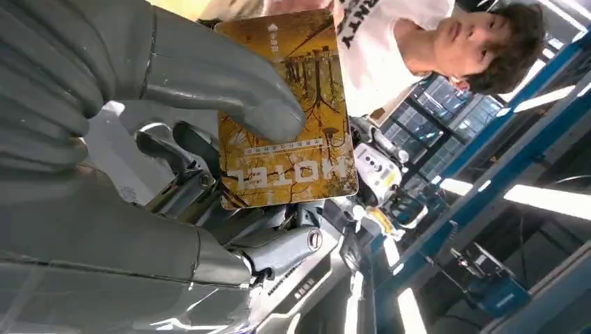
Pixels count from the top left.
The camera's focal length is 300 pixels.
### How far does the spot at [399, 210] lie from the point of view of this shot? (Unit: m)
2.11 meters

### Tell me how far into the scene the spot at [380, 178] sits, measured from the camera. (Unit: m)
1.96 meters

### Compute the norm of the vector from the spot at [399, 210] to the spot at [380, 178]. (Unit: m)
0.33 meters

